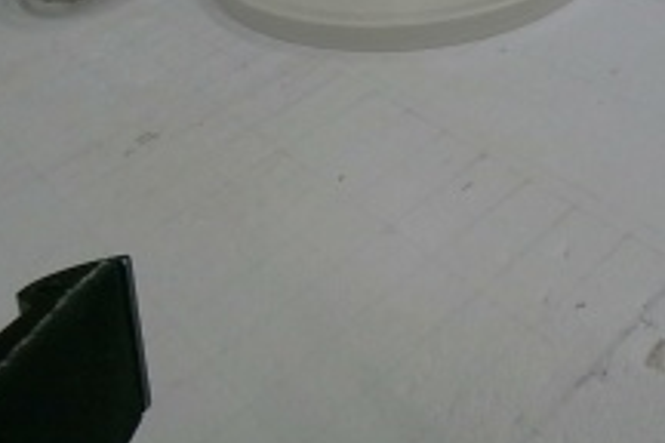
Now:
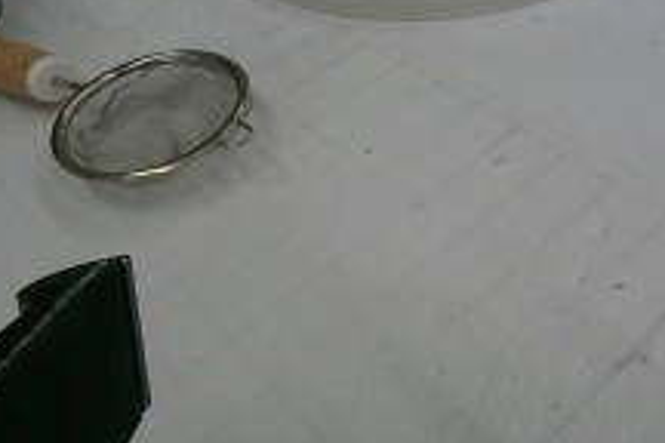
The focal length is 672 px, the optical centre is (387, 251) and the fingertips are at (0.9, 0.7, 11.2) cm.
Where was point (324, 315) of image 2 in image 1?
[300, 336]
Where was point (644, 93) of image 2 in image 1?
[605, 120]
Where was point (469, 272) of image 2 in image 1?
[438, 293]
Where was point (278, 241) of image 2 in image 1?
[256, 265]
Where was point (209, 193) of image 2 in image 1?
[189, 220]
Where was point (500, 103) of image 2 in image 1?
[467, 130]
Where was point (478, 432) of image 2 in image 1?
out of view
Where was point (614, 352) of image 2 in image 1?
[575, 368]
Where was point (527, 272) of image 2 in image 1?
[494, 292]
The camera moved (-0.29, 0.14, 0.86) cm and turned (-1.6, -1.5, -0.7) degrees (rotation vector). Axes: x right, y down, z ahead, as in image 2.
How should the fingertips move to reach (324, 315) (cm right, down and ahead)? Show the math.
Same point in image 1: (300, 336)
Lens distortion: small
Without the rotation = (300, 336) rotated by (1.6, 1.5, 0.7) degrees = (317, 316)
Disparity in x = 317 − 324 = -7 px, too small to triangulate
Depth ≈ 18.4 cm
Right of the camera = (x − centre x) × depth / focal length = (324 − 387) × 18.4 / 672 = -1.7 cm
Down from the camera = (y − centre y) × depth / focal length = (315 − 251) × 18.4 / 672 = 1.8 cm
Offset = (right, down, depth) − fingertips = (-1.7, 1.8, 18.4) − (0.9, 0.7, 11.2) = (-2.6, 1.1, 7.2) cm
If I closed now, would that point be between the fingertips? no
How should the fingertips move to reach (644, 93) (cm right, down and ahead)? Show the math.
Same point in image 1: (605, 120)
Lens distortion: small, but the point shifts too little to triangulate reliably
Depth ≈ 23.1 cm
Right of the camera = (x − centre x) × depth / focal length = (644 − 387) × 23.1 / 672 = 8.8 cm
Down from the camera = (y − centre y) × depth / focal length = (93 − 251) × 23.1 / 672 = -5.4 cm
Offset = (right, down, depth) − fingertips = (8.8, -5.4, 23.1) − (0.9, 0.7, 11.2) = (7.9, -6.1, 11.9) cm
If I closed now, would that point be between the fingertips? no
